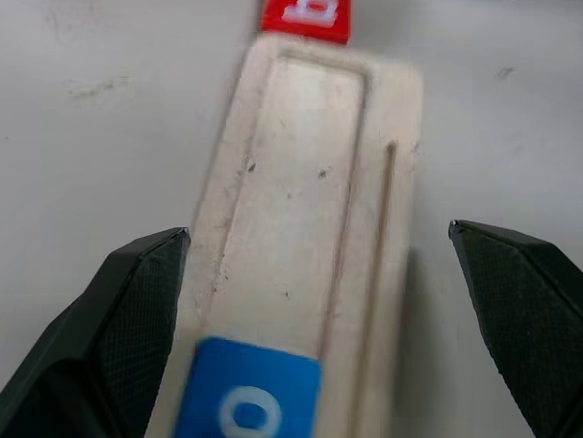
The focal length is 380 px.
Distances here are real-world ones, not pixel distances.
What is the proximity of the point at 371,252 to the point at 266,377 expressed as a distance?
47mm

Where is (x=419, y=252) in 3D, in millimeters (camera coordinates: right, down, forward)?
(39, 10, 117)

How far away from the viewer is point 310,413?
9.2 cm

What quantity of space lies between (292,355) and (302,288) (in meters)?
0.02

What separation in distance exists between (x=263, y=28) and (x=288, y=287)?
9.1 cm

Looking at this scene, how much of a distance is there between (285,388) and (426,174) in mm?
80

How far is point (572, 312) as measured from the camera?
0.06 metres

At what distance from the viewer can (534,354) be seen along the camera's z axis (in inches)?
2.75

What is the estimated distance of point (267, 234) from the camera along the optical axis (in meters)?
0.11

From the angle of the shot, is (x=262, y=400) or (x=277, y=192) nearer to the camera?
(x=262, y=400)

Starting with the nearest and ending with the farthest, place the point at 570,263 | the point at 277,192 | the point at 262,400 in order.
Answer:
the point at 570,263 → the point at 262,400 → the point at 277,192

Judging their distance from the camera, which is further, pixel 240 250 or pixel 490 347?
pixel 240 250

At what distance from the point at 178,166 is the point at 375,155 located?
6.3 centimetres

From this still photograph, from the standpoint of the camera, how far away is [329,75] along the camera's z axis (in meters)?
0.13

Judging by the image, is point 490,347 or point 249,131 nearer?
point 490,347

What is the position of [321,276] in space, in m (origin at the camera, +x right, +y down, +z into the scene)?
(0.009, 0.017, 0.110)

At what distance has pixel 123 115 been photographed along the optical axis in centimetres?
12.1

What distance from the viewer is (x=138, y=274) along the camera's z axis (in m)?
0.07

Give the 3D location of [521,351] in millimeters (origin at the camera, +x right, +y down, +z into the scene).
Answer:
(44, 26, 73)

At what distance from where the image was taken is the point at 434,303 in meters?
0.11

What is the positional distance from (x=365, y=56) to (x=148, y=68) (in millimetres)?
76

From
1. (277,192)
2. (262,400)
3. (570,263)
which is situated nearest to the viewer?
(570,263)

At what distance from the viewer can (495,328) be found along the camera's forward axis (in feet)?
0.27
